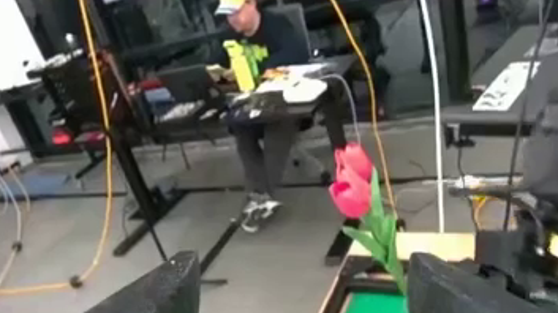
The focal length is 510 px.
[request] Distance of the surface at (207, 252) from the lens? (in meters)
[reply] 2.680 m
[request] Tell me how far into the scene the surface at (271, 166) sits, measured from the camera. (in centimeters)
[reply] 283.9 cm
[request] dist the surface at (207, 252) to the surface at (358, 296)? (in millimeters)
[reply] 1928 mm
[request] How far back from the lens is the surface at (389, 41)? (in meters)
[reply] 3.645 m
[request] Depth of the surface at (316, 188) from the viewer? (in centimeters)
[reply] 300.1 cm
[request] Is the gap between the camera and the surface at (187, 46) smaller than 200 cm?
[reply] No
